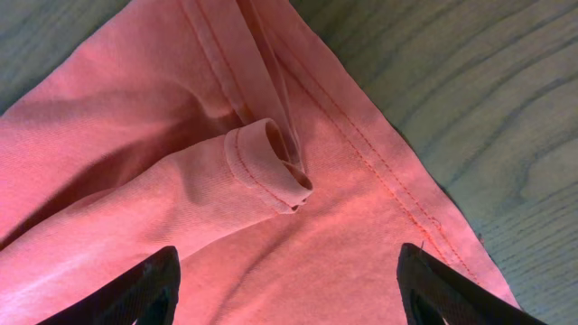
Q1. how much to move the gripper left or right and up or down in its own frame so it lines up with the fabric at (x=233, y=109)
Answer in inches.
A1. 0.9 inches left, 1.6 inches up

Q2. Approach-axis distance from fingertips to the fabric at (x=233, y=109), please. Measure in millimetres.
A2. 49 millimetres

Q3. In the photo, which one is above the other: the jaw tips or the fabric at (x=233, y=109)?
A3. the fabric at (x=233, y=109)

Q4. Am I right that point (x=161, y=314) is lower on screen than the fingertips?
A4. yes

